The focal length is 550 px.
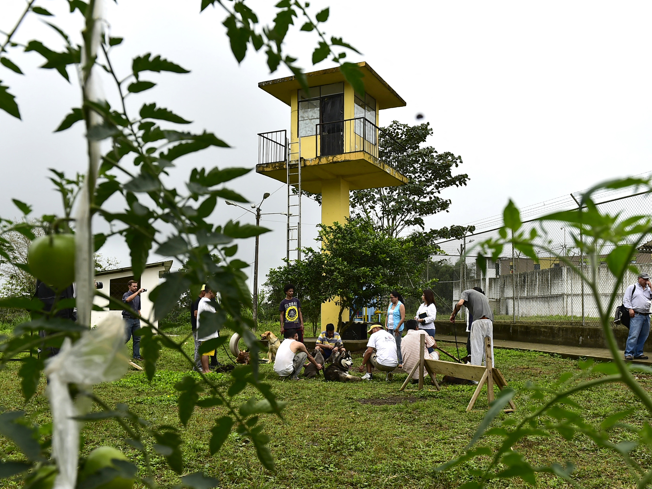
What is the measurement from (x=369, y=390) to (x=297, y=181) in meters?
9.80

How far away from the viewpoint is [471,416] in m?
5.44

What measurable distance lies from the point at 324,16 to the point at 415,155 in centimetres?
2167

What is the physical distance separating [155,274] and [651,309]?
14.6 metres

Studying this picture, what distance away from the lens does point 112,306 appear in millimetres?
875

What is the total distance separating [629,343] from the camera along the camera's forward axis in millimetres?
8841

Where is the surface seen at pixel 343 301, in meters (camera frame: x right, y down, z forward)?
(0.44, 1.40, 13.72)

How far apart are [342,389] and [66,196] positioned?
6735 millimetres

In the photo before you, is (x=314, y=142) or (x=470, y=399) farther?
(x=314, y=142)

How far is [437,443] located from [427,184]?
1880 centimetres

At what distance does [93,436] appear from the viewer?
4504 mm

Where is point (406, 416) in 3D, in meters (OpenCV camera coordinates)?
(0.81, 1.73, 5.53)

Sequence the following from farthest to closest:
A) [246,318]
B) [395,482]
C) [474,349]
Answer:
1. [474,349]
2. [395,482]
3. [246,318]

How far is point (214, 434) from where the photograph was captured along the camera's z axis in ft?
3.47

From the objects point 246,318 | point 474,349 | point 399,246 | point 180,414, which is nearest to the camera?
point 246,318

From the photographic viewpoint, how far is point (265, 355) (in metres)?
10.4

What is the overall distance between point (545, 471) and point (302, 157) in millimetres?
15138

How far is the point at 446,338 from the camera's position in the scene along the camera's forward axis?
1603cm

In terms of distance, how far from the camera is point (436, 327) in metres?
17.5

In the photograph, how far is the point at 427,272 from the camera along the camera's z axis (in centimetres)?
1690

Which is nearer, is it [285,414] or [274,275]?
[285,414]

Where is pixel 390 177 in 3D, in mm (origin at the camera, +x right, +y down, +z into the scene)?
(1919, -2004, 16416)
